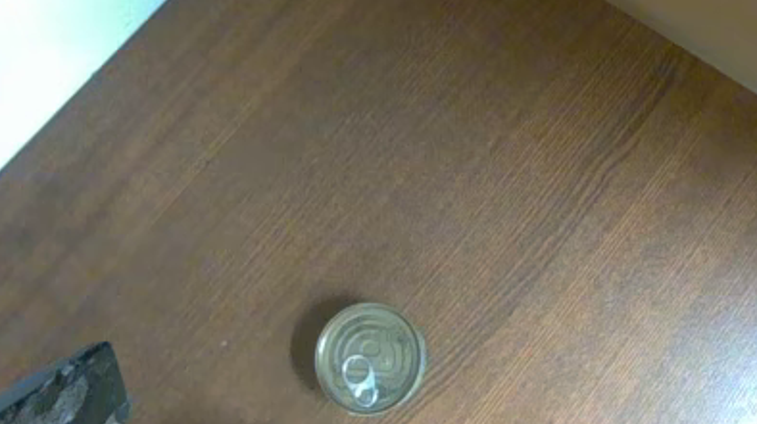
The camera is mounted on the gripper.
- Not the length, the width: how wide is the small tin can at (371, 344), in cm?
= 7.4
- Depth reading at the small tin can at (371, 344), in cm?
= 43.8
